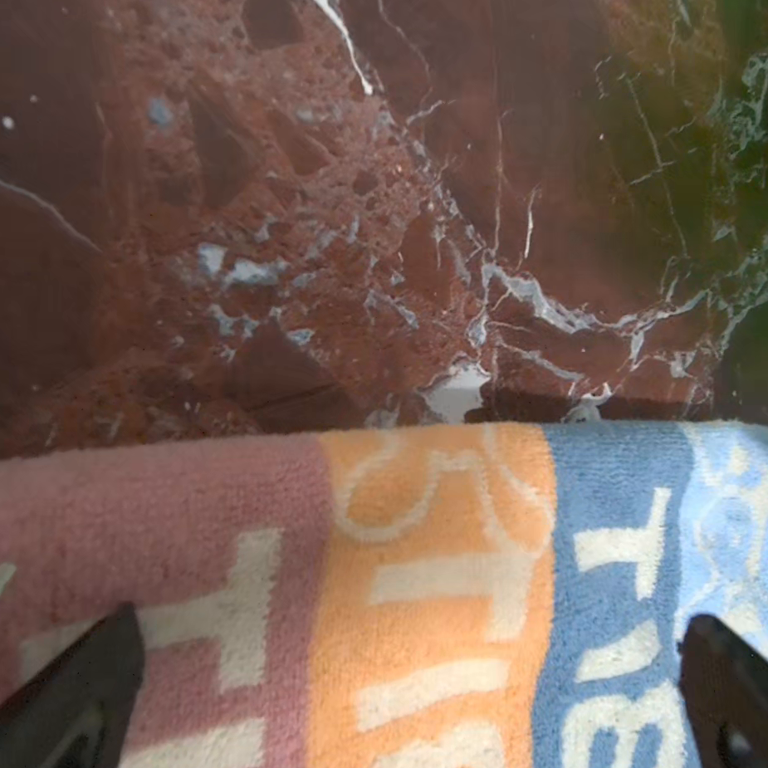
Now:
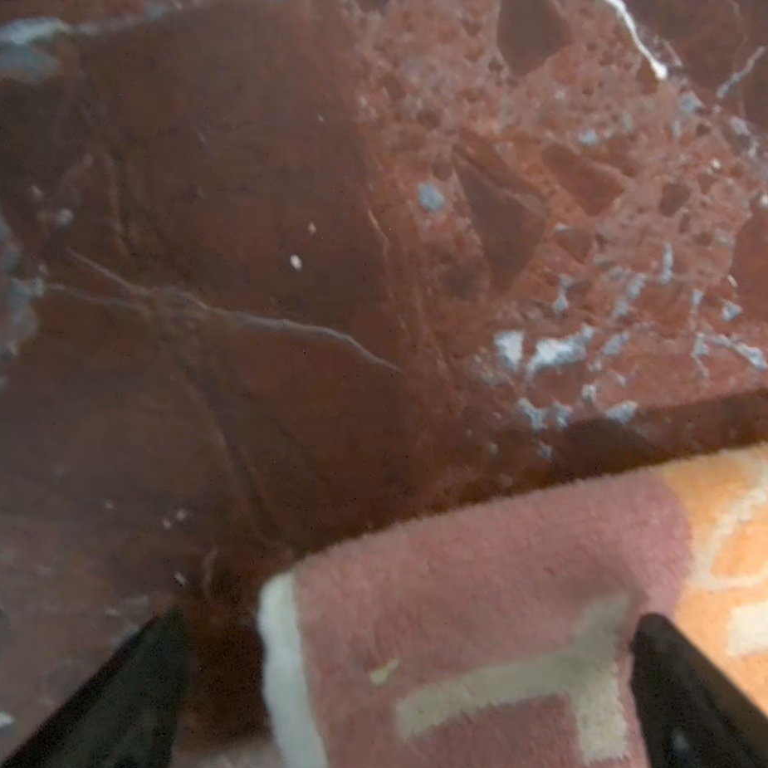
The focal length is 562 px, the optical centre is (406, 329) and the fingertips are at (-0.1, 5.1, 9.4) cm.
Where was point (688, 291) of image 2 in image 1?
[367, 255]
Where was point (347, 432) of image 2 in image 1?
[30, 294]
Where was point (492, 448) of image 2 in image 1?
[179, 341]
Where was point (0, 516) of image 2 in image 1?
out of view
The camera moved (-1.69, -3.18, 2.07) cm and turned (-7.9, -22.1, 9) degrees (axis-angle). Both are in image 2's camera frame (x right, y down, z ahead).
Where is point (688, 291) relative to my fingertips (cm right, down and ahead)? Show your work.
Match in image 1: (367, 255)
Lens distortion: small
With the camera's turn undone = (367, 255) rotated by (7.9, 22.1, -9) degrees = (573, 158)
Parallax in y = 158 - 291 = -133 px
Pixels from centre = 158 - 329 = -171 px
Depth = (focal length * move down - pixels from centre * move ahead) / parallax = (562 * (-3.18) - (-171) * 2.07) / (-133) = (-1787.16 - (-353.97)) / (-133) = -1433.19 / (-133) = 10.8 cm
Right of the camera = (x - centre x) * depth / focal length = (688 - 406) * 10.8 / 562 = 5.4 cm
Down from the camera = (y - centre y) * depth / focal length = (291 - 329) * 10.8 / 562 = -0.7 cm
From the fingertips = (right, down, depth) - fingertips = (5.4, -0.7, 10.8) - (-0.1, 5.1, 9.4) = (5.5, -5.8, 1.4) cm
Would the fingertips close on that exact spot? no
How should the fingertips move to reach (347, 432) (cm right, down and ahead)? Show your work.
Match in image 1: (30, 294)
Lens distortion: small
With the camera's turn undone = (30, 294) rotated by (7.9, 22.1, -9) degrees = (281, 262)
Parallax in y = 262 - 432 = -170 px
Pixels from centre = 262 - 329 = -67 px
Depth = (focal length * move down - pixels from centre * move ahead) / parallax = (562 * (-3.18) - (-67) * 2.07) / (-170) = (-1787.16 - (-138.69)) / (-170) = -1648.47 / (-170) = 9.7 cm
Right of the camera = (x - centre x) * depth / focal length = (347 - 406) * 9.7 / 562 = -1.0 cm
Down from the camera = (y - centre y) * depth / focal length = (432 - 329) * 9.7 / 562 = 1.8 cm
From the fingertips = (right, down, depth) - fingertips = (-1.0, 1.8, 9.7) - (-0.1, 5.1, 9.4) = (-0.9, -3.3, 0.3) cm
Would the fingertips close on that exact spot? no
